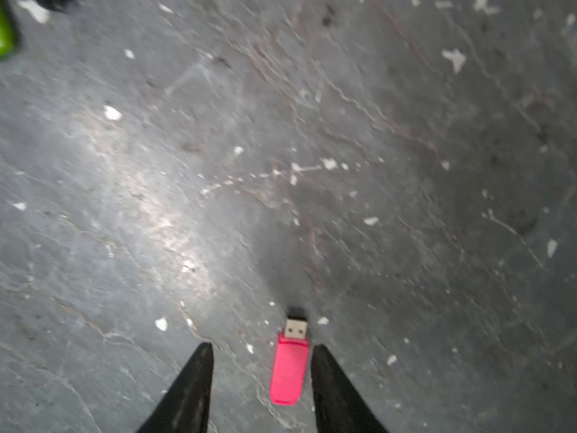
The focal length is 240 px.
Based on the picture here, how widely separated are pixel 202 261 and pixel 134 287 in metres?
0.044

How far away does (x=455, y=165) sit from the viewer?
0.455 ft

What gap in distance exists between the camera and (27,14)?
4.03 inches

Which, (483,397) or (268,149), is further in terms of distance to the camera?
(483,397)

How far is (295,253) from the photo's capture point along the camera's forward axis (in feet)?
0.461

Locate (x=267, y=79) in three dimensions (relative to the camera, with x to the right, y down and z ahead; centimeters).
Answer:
(-1.1, -6.3, 12.0)

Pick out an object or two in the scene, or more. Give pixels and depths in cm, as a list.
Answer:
- drive (289, 369): 14.7 cm

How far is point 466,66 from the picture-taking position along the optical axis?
0.422 ft

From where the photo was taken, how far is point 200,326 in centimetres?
14.4

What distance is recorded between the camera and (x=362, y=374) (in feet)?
0.533

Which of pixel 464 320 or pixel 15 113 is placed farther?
pixel 464 320

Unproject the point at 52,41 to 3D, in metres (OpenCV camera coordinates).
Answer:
(-0.113, -0.078, 0.106)

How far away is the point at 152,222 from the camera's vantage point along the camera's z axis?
12.9cm

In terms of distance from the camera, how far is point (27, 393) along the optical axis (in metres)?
0.143

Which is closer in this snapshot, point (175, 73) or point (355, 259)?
point (175, 73)

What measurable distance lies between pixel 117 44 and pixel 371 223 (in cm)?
15.5

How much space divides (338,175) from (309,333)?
0.092 meters

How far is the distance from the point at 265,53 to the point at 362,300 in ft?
0.449
